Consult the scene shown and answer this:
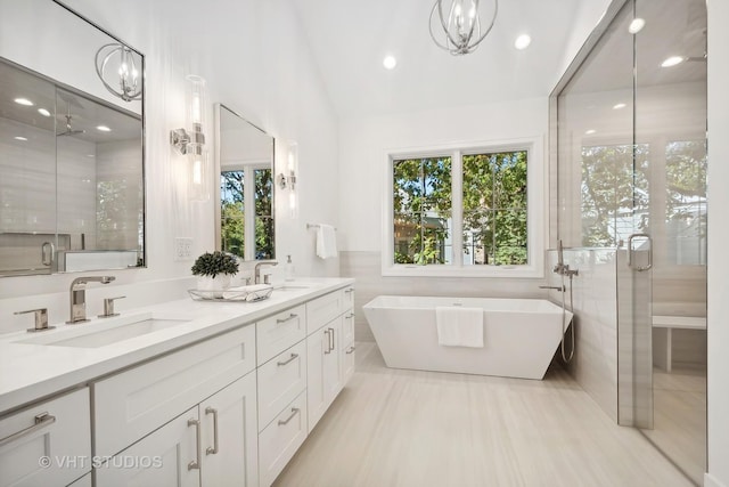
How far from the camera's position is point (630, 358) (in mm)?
2047

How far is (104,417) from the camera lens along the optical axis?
2.45 ft

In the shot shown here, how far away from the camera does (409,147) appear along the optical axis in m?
3.77

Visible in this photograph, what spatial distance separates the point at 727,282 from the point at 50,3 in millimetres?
2612

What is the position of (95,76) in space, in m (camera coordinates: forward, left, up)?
(1.33, 1.03, 0.63)

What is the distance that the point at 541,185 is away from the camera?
11.2 feet

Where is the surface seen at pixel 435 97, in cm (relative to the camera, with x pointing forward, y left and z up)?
(358, -73, 149)

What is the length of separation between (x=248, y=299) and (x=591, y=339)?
2.37m

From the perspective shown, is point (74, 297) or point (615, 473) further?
point (615, 473)

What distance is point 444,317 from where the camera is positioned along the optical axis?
2.82 metres

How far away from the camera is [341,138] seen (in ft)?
13.0

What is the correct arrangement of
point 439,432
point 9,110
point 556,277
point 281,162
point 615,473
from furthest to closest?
point 556,277 > point 281,162 > point 439,432 > point 615,473 > point 9,110

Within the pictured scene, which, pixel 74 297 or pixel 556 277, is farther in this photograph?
pixel 556 277

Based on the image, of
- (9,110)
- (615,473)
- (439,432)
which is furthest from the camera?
(439,432)

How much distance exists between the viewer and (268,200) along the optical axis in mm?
2484

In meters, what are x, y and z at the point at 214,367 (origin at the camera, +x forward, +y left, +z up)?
(1.10, 0.47, -0.39)

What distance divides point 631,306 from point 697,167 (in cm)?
87

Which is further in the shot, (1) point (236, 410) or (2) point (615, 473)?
(2) point (615, 473)

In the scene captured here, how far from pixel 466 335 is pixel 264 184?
6.34ft

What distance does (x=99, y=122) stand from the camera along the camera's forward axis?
1336 millimetres

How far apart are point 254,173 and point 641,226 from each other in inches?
91.6

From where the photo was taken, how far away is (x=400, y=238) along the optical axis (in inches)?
155

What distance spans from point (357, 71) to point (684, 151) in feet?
9.00
